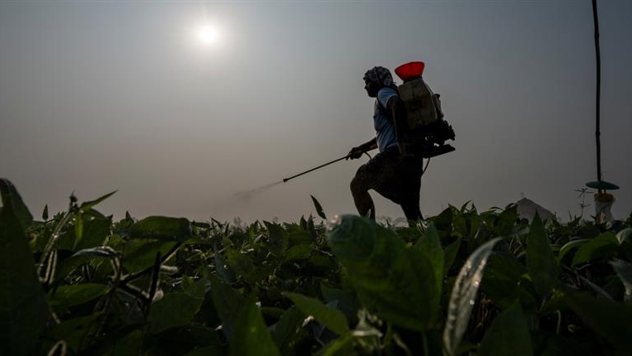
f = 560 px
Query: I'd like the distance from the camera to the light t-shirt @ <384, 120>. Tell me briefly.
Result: The distance between the lens and the light t-shirt @ <384, 120> is 177.7in.
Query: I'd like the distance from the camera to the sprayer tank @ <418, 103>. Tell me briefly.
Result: The distance between the lens and the sprayer tank @ <418, 103> is 175.0in.
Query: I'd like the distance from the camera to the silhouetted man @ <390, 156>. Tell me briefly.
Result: The distance between the lens and the silhouetted man @ <390, 156> is 172.4in.
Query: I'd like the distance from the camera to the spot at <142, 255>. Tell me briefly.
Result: The distance between the lens and the spot at <142, 255> is 44.6in.
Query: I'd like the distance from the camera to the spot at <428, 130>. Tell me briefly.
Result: The distance between the lens and the spot at <428, 130> is 175.5in.
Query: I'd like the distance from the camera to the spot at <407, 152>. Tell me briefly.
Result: The distance between the lens and the spot at <407, 152> is 167.0in.
